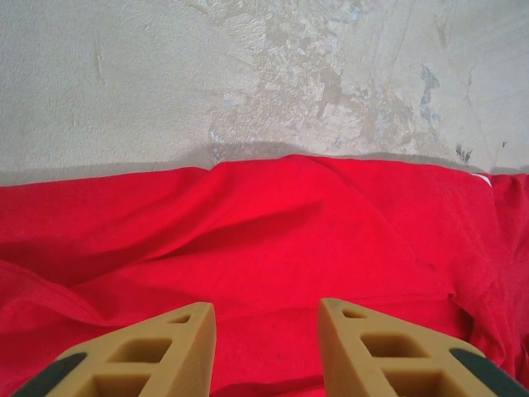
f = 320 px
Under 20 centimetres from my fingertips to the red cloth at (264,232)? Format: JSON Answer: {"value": true}
